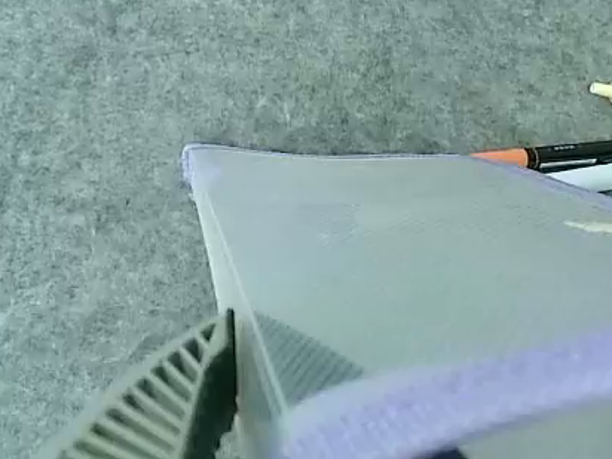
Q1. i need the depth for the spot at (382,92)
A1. 10.7 in

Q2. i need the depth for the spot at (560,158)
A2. 10.7 in

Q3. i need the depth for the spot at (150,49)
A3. 10.1 in

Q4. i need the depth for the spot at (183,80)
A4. 10.1 in

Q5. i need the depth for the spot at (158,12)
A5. 10.2 in

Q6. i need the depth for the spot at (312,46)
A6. 10.6 in

